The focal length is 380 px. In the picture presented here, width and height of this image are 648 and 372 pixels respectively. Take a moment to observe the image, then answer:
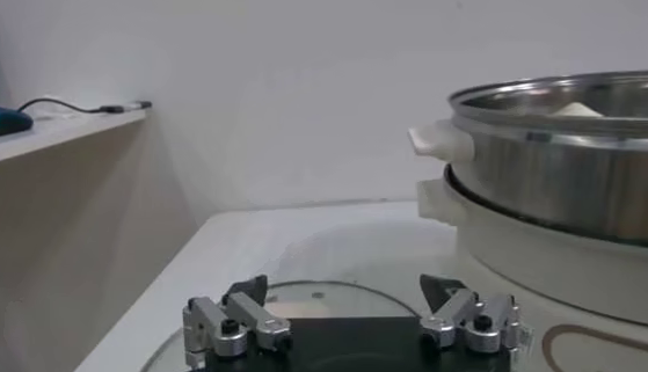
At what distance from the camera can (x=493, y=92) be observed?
0.418 meters

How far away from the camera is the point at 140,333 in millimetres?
426

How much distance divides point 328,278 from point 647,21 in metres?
0.620

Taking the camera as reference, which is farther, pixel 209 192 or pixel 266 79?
pixel 209 192

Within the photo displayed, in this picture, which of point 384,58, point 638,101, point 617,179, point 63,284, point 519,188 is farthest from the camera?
point 63,284

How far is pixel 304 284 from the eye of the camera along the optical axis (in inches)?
18.60

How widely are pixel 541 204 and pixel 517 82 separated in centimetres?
23.5

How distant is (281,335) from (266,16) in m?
0.601

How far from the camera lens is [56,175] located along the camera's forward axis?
74.7 cm

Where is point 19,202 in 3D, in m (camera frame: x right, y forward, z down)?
(-0.624, 0.770, 0.033)

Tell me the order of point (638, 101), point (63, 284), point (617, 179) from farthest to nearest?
1. point (63, 284)
2. point (638, 101)
3. point (617, 179)

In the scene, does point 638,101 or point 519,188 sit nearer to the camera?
point 519,188

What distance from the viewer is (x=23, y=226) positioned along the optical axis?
0.788 meters

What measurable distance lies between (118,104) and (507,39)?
681 mm

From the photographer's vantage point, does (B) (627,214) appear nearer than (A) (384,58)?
Yes

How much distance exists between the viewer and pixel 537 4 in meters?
0.596

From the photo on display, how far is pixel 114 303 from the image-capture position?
841 millimetres

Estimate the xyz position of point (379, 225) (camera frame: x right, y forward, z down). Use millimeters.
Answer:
(92, 634, 65)

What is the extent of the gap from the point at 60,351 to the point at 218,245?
615 millimetres

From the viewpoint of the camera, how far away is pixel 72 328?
2.856 feet

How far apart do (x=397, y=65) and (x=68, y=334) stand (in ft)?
3.072

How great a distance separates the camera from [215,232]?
2.205 ft

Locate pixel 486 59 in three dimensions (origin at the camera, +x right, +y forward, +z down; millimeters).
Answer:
(268, 635, -208)
